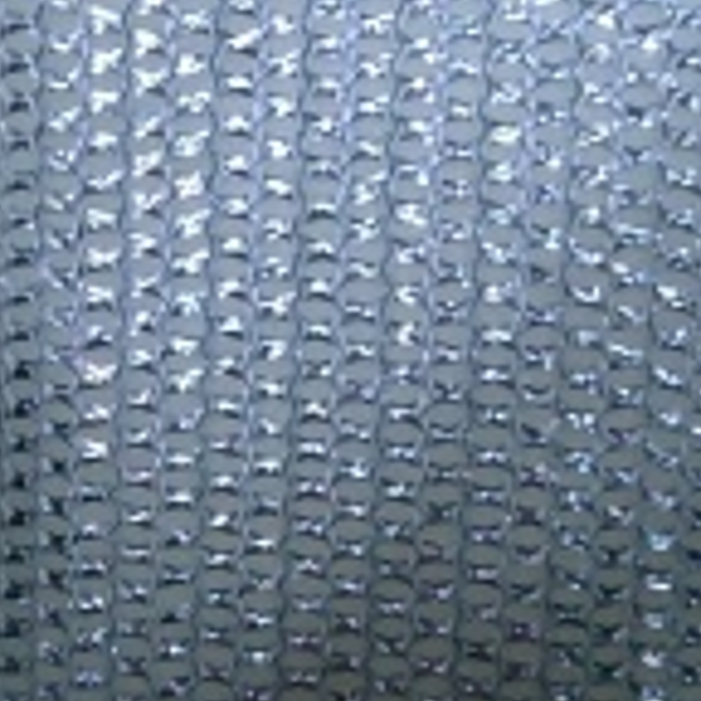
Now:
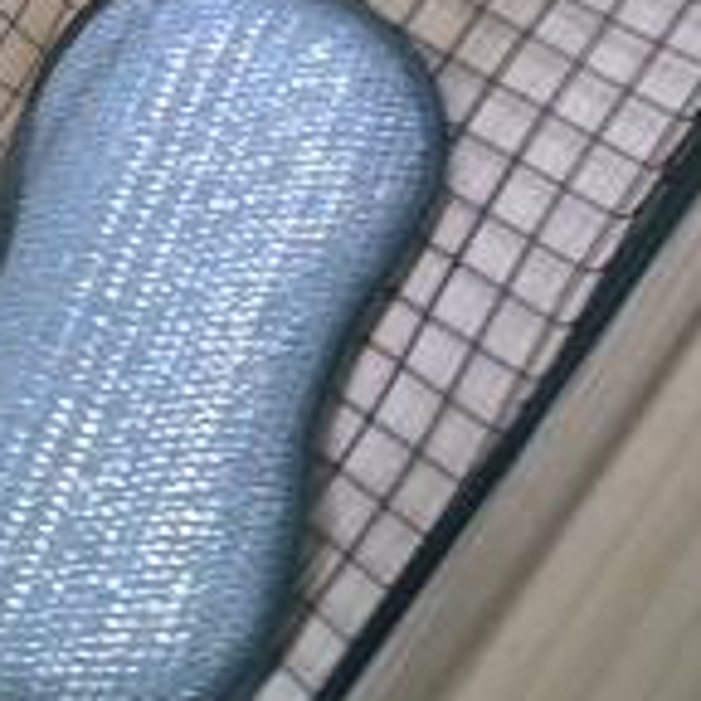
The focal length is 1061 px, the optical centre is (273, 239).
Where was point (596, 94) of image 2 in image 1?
out of view
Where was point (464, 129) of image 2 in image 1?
out of view
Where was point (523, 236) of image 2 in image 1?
out of view
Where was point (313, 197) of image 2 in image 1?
out of view
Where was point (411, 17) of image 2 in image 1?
out of view
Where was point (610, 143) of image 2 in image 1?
out of view
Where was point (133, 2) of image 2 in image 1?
out of view
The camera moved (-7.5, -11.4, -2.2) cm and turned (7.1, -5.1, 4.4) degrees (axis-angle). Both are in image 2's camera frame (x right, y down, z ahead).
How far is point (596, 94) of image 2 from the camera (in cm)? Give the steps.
In image 1: out of view, so can't triangulate
Estimated depth ≈ 23.4 cm
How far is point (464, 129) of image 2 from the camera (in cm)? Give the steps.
In image 1: out of view, so can't triangulate
Estimated depth ≈ 23.8 cm
